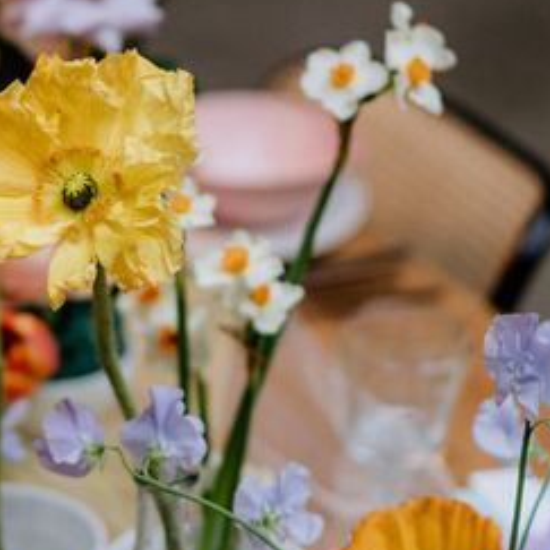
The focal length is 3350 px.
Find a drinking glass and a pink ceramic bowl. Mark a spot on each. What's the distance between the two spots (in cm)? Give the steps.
Drinking glass: at (401, 385), depth ≈ 173.5 cm
Pink ceramic bowl: at (261, 155), depth ≈ 214.3 cm
Offset across the image ≈ 13.7 cm
Depth offset = 214.3 − 173.5 = 40.8 cm
Straight-line distance = √(offset across the image² + depth offset²) = √(13.7² + 40.8²) = 43.0 cm
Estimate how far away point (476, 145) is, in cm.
217.4
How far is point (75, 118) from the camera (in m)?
1.29
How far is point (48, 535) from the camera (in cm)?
162.4
